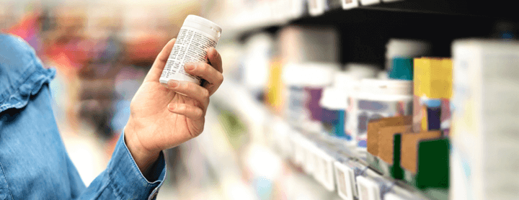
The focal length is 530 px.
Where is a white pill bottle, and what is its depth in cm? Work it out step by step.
Pixel: (190, 48)
Opposite edges: (166, 85), (208, 20)
Size in the image = √((208 − 166)² + (85 − 20)²) = 77 px
True size ≈ 9.5 cm
Distance = focal length × true size / size in the image = 530 × 9.5 / 77 = 65.4 cm
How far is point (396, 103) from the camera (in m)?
0.617
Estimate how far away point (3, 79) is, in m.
0.730
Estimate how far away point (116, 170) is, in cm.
75.3
